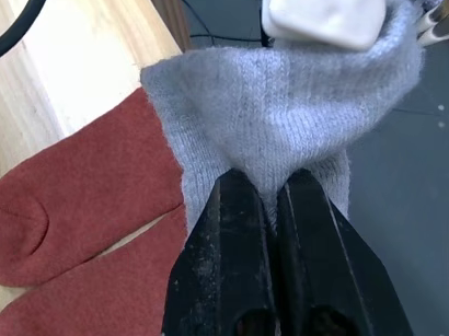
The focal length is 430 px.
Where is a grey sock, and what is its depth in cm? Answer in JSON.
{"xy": [284, 116], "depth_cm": 8.2}
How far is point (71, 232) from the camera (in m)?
0.257
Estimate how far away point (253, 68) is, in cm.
8.0
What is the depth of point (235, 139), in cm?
8.5
